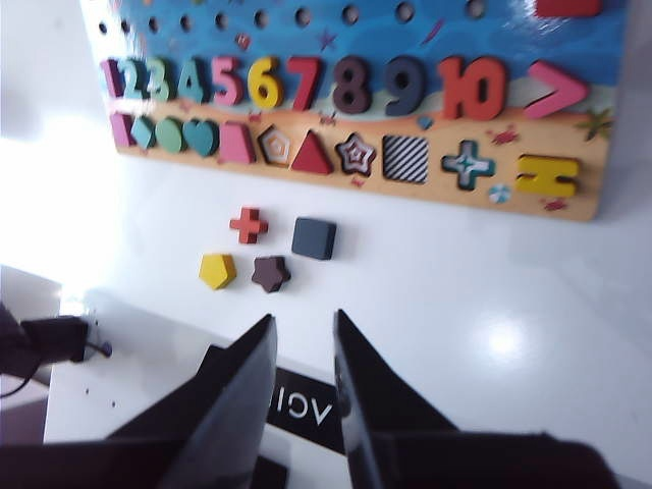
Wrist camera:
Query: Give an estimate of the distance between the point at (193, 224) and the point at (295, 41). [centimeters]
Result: ~20.6 cm
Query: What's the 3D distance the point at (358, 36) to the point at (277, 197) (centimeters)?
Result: ~15.2 cm
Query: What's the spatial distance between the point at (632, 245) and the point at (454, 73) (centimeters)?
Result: ~15.4 cm
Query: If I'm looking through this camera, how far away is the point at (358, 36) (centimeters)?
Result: ~32.3 cm
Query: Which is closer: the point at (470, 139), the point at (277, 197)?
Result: the point at (470, 139)
